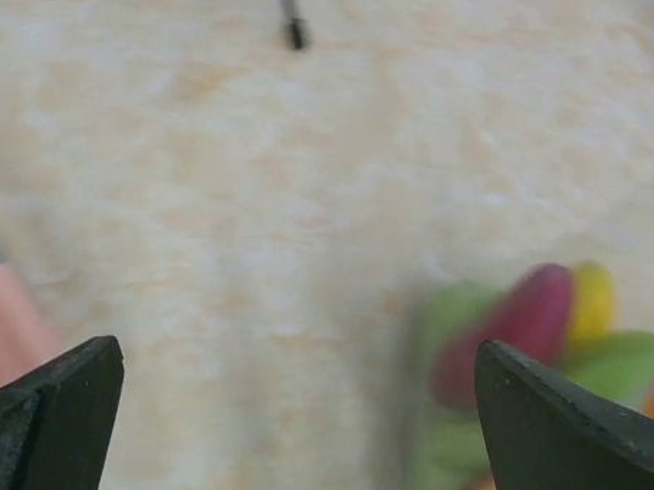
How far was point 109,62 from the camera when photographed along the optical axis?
42.6cm

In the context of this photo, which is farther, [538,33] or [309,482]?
[538,33]

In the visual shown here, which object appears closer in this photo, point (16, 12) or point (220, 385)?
point (220, 385)

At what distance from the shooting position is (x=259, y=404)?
0.38 meters

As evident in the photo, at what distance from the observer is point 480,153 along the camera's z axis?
52.7 centimetres

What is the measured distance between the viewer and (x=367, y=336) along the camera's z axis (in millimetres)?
423

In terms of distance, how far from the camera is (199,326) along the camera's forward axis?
0.38 metres

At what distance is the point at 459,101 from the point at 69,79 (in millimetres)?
312

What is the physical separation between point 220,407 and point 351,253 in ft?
0.47

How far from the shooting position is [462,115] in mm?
536

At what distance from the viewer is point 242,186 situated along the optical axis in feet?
1.41

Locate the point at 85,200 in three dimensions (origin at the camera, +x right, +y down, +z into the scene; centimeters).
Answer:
(-15.2, -2.8, 38.3)

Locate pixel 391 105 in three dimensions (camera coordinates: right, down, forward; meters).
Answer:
(0.051, -0.111, 0.509)

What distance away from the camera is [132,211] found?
0.39 m

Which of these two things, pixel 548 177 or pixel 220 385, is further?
pixel 548 177

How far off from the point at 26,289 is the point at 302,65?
0.27 m

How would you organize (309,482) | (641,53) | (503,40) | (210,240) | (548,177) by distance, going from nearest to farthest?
(309,482), (210,240), (548,177), (503,40), (641,53)

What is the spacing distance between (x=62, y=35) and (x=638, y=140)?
1.699 ft

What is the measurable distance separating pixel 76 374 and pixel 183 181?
1.009ft

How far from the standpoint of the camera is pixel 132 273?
0.38m

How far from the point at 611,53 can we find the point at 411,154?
0.29m

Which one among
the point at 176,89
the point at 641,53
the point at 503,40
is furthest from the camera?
the point at 641,53

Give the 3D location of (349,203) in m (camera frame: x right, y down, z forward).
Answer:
(0.016, -0.030, 0.459)
